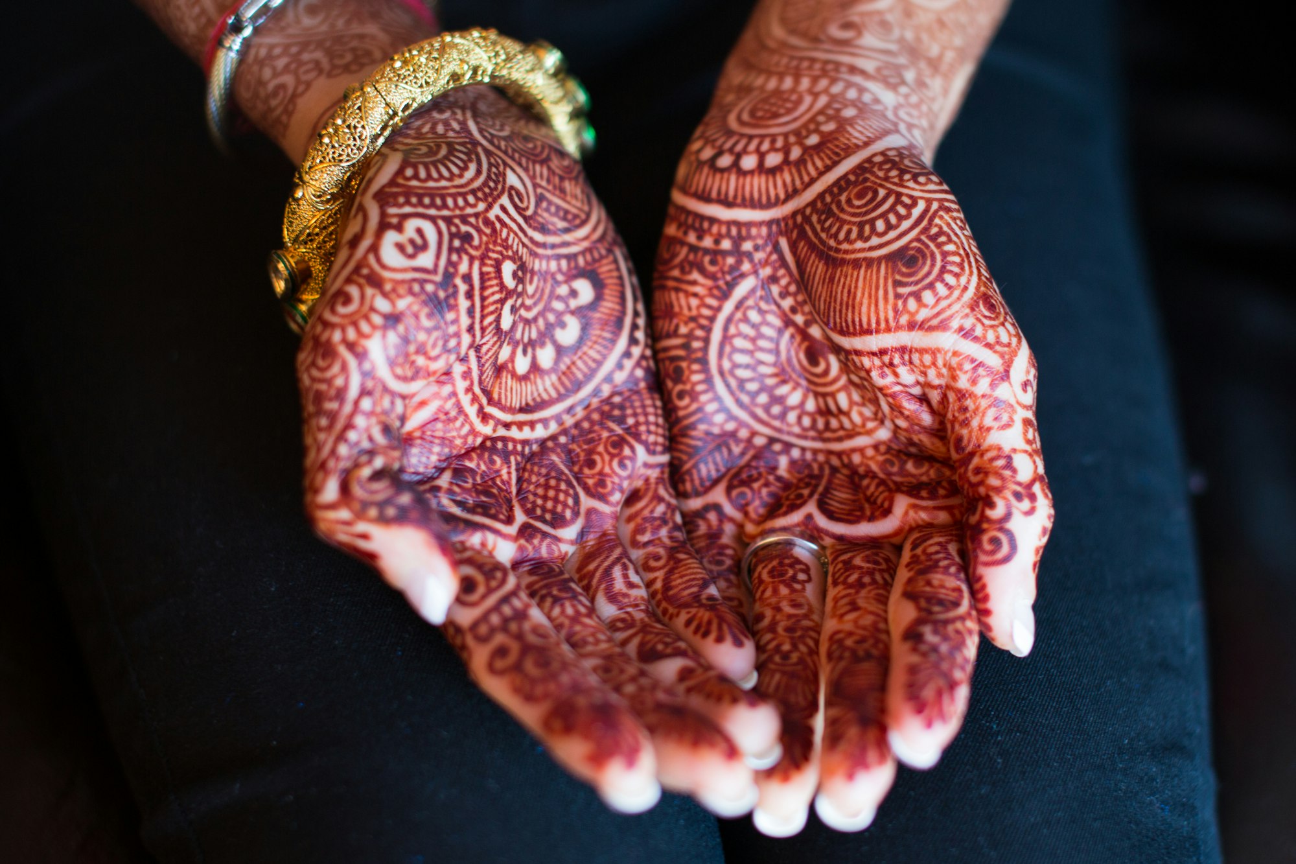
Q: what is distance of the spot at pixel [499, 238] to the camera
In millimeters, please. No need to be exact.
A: 248 millimetres
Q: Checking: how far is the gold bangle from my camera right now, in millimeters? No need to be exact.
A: 254 millimetres
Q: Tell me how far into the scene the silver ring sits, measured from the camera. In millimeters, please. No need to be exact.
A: 260 millimetres
